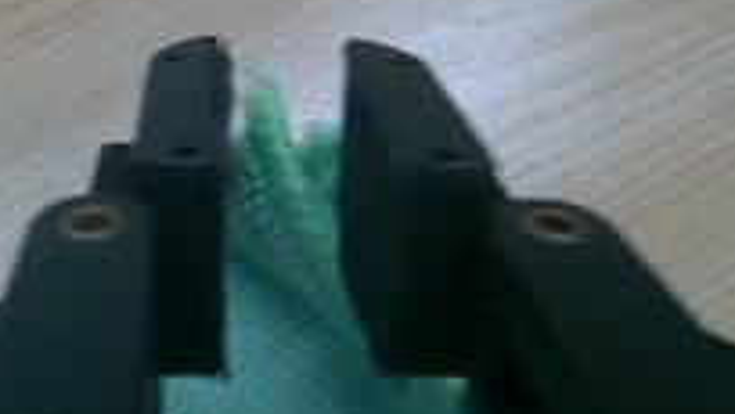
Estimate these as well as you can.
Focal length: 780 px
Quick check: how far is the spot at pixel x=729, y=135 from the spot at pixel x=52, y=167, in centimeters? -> 12.3 cm.
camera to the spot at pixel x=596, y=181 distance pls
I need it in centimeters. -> 14.8 cm.
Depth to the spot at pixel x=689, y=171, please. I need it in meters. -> 0.152 m.
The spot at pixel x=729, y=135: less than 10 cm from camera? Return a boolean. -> False
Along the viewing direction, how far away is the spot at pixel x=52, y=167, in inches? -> 5.1 in.
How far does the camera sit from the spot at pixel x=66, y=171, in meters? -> 0.129 m.
